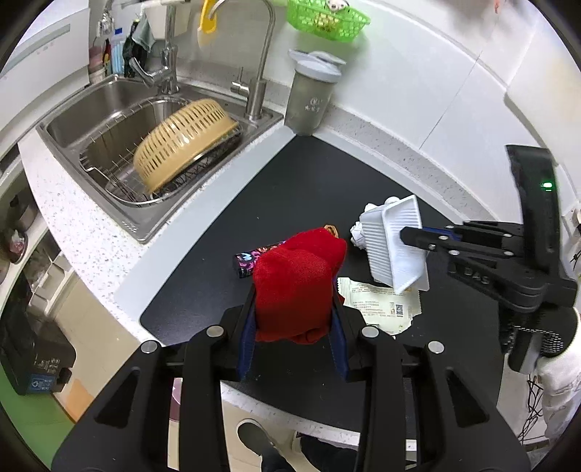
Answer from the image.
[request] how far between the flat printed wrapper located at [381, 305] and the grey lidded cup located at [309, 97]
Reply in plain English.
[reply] About 0.364 m.
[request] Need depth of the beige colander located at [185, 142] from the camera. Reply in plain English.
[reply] I'd estimate 0.268 m.
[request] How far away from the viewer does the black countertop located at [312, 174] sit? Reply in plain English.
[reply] Estimated at 0.371 m.
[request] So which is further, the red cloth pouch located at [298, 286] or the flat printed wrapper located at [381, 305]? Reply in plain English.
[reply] The flat printed wrapper is farther.
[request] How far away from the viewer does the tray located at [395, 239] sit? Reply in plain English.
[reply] The camera is 0.202 m from the tray located at [395, 239].
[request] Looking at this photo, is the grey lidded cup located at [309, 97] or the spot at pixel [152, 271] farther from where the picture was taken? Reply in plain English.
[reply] That's the grey lidded cup located at [309, 97].
